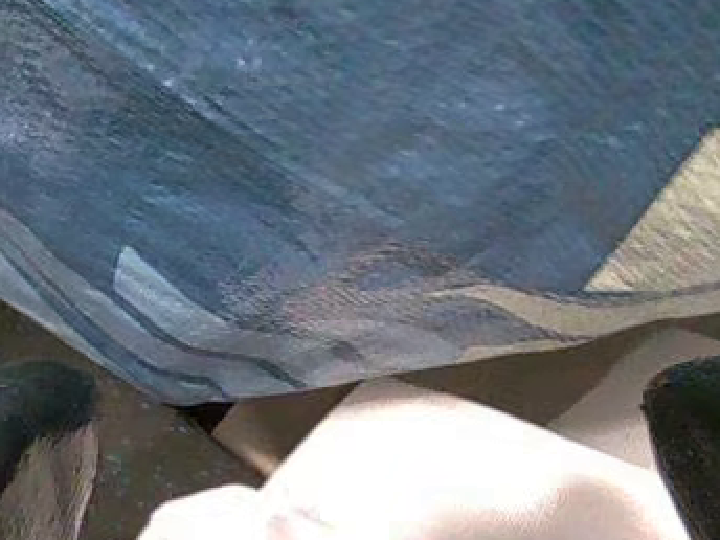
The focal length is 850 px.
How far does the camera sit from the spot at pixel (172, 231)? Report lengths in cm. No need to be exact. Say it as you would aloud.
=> twenty centimetres
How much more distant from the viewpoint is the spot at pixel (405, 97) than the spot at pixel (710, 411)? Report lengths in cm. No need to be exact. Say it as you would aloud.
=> four centimetres
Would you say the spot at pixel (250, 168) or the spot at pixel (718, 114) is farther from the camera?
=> the spot at pixel (250, 168)
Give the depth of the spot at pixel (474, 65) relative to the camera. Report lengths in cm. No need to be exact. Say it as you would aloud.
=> thirteen centimetres
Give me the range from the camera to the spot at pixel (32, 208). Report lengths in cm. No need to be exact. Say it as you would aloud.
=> twenty-two centimetres
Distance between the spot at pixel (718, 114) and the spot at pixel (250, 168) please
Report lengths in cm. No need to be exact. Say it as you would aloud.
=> eight centimetres
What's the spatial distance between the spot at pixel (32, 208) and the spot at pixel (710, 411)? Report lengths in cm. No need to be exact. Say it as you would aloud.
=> eighteen centimetres
